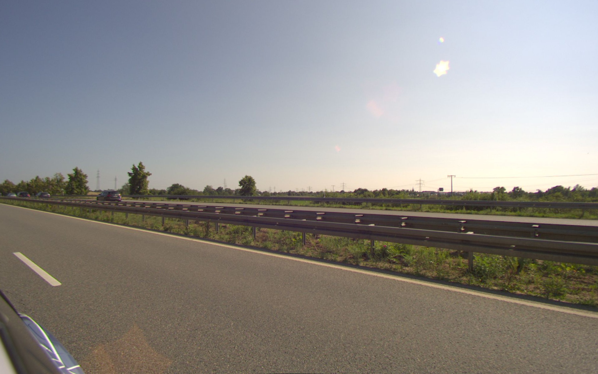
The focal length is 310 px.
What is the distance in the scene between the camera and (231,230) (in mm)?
11286

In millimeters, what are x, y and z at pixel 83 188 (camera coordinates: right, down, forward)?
(-51748, 601, 76092)

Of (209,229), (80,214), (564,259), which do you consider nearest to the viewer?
(564,259)

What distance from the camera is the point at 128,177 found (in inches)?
2264

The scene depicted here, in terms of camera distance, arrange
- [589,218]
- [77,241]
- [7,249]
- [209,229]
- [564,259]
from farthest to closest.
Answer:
[589,218], [209,229], [77,241], [7,249], [564,259]

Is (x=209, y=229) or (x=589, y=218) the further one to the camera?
(x=589, y=218)

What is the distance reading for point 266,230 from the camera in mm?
9306

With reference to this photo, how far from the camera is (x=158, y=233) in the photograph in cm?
1131

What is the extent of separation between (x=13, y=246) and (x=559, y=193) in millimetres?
29262

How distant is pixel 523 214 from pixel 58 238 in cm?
2141

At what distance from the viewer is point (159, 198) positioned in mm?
44789

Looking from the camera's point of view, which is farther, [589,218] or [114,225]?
[589,218]

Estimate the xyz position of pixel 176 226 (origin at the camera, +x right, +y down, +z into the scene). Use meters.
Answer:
(-5.06, 1.67, 13.35)

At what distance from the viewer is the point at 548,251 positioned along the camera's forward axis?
4.68 m

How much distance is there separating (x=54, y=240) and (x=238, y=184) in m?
29.2

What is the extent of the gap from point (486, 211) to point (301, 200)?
14078mm

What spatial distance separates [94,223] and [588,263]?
17.6 metres

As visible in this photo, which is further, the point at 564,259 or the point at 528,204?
the point at 528,204

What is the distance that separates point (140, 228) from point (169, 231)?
2.16 meters

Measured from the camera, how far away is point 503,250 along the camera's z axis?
5.06 m

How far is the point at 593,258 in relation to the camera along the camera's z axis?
431cm

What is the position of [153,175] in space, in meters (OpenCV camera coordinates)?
(-26.63, -1.92, 58.85)

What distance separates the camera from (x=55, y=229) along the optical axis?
12597 mm
